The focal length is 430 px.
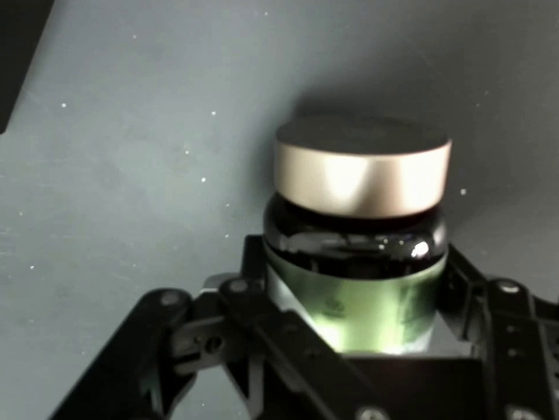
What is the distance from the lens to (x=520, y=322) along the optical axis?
0.331 ft

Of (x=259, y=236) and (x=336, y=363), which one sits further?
(x=259, y=236)

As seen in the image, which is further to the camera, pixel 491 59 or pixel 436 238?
pixel 491 59

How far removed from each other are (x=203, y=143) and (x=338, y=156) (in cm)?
8.2

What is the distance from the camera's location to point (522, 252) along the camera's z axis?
0.200m

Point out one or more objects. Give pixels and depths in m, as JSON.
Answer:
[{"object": "cap", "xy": [361, 181], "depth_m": 0.125}, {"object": "bottle", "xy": [357, 234], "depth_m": 0.132}]

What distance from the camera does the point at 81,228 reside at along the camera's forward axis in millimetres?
209

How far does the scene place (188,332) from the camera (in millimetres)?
110

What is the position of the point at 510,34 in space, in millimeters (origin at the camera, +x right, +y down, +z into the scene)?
(86, -66, 162)

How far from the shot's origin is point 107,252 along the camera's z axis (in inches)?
8.42

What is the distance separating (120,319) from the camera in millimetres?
231

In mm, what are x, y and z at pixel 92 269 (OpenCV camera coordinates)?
(-96, 31, 218)

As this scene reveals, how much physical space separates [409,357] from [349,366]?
2.2cm

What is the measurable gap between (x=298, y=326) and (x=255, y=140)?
10.6 cm

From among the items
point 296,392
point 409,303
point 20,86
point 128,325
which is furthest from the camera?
point 20,86

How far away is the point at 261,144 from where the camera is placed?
0.186 metres

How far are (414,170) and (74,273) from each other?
0.591 ft

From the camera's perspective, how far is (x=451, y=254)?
149mm
